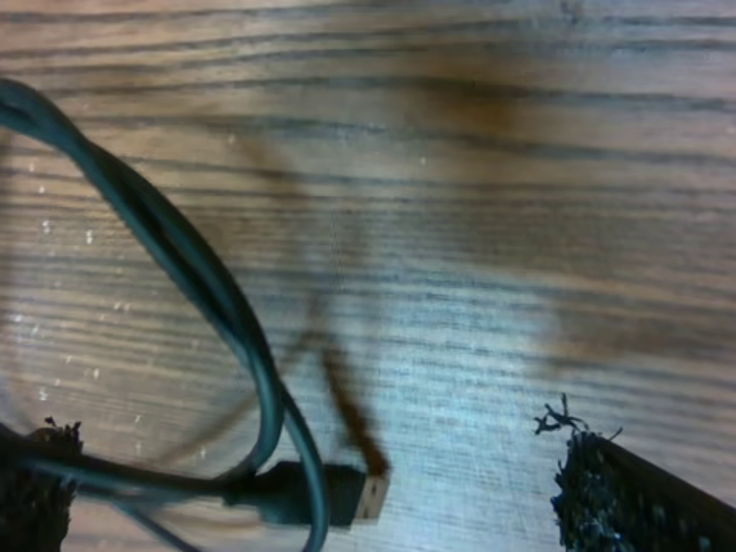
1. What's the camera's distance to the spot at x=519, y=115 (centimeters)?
Depth: 9.5 cm.
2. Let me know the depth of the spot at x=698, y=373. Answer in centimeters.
Roughly 10.9 cm from the viewpoint.
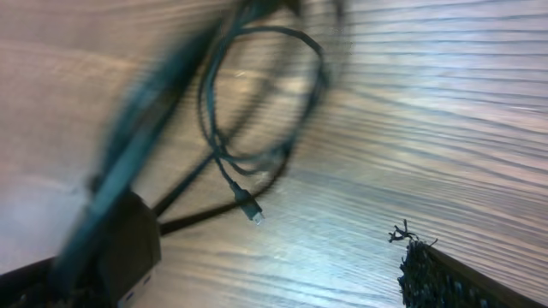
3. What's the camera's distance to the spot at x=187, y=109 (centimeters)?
Depth: 26.1 cm.
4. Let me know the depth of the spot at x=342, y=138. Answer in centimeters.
Roughly 21.7 cm from the viewpoint.
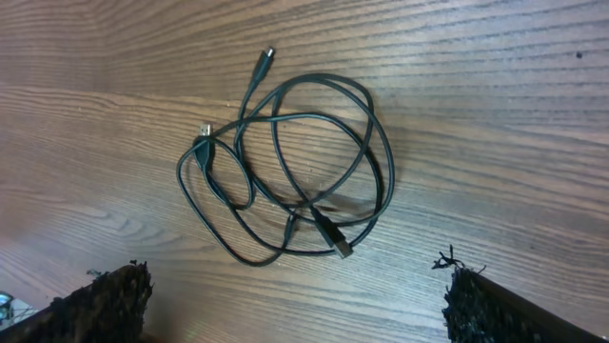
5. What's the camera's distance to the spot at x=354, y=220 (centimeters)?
Depth: 27.2 cm.
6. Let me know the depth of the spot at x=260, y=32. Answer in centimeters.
Roughly 26.3 cm from the viewpoint.
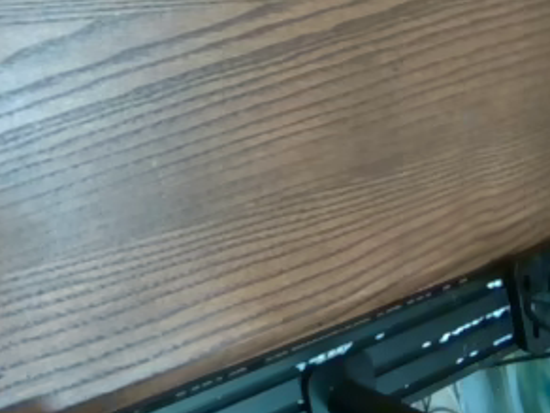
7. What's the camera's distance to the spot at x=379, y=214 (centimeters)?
Depth: 40.8 cm.
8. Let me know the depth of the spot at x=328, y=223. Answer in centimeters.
Roughly 39.1 cm from the viewpoint.
